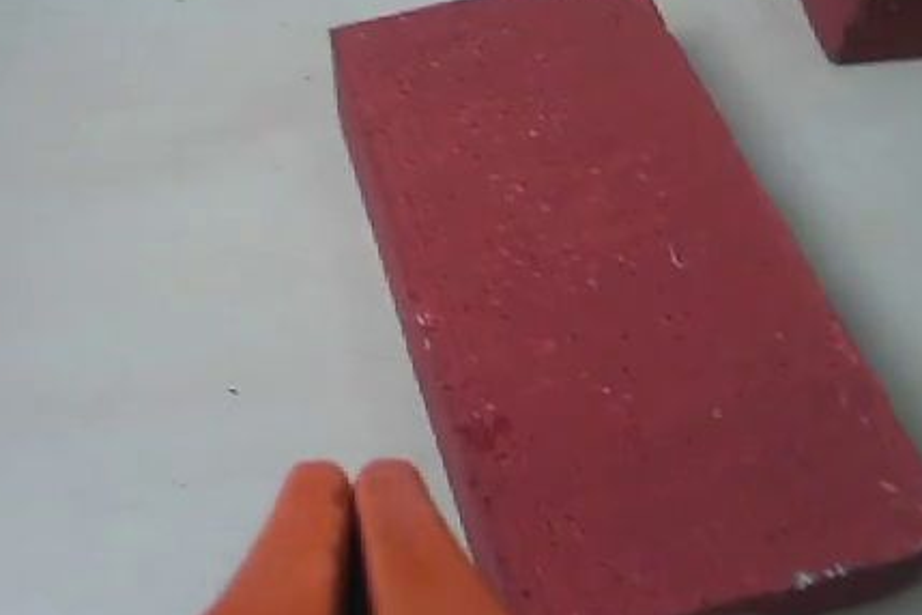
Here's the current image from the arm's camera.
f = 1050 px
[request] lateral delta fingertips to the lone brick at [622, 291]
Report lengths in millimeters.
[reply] 85 mm right
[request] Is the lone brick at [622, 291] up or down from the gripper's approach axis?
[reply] down
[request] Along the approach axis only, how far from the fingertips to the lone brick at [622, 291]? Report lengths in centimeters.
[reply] 20.1 cm
